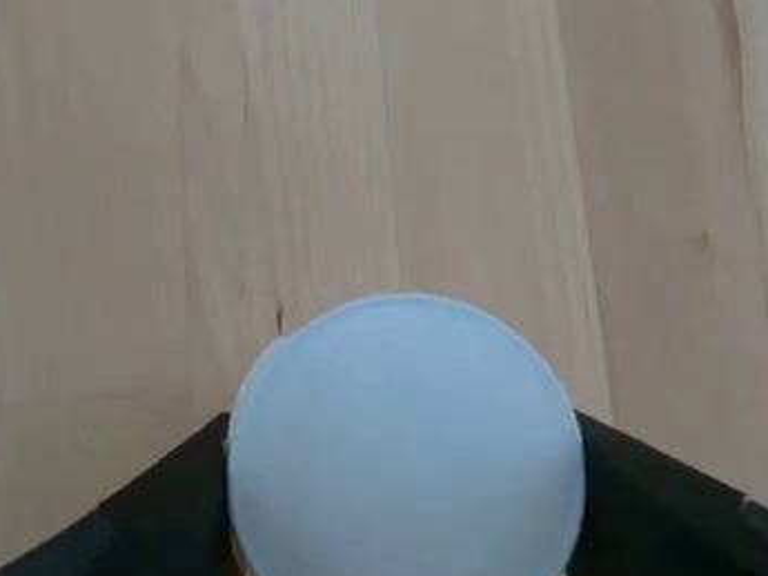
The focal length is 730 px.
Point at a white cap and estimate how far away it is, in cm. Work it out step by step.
Location: (406, 441)
Opposite edges: (230, 481), (582, 481)
Span in the image = 582 - 230 = 352 px
Physical span ≈ 4.4 cm
Distance from the camera = focal length × physical span / span in the image = 730 × 4.4 / 352 = 9.1 cm
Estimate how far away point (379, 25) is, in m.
0.174
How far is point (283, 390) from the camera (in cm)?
8.9
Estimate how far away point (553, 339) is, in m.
0.166
